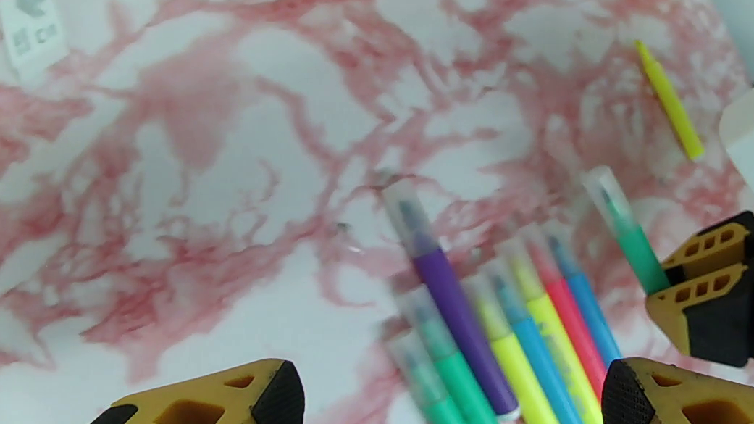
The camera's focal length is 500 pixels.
Prompt: If a flash went off at the camera, which object would its light reach last, the yellow pen at [684, 128] or the green pen at [420, 309]?
Response: the yellow pen

Prompt: Taking horizontal pixel position as a number rising toward the right, does the yellow pen at [684, 128] score lower than the green pen at [420, 309]?
Response: no

Prompt: Suppose the green pen at [420, 309] and the yellow pen at [684, 128] switched positions. On which side of the yellow pen at [684, 128] would the green pen at [420, 309] then be, left or right?
Response: right

Prompt: Would the green pen at [420, 309] lead if the yellow pen at [684, 128] and the green pen at [420, 309] got reeled in toward the camera together?
Response: yes

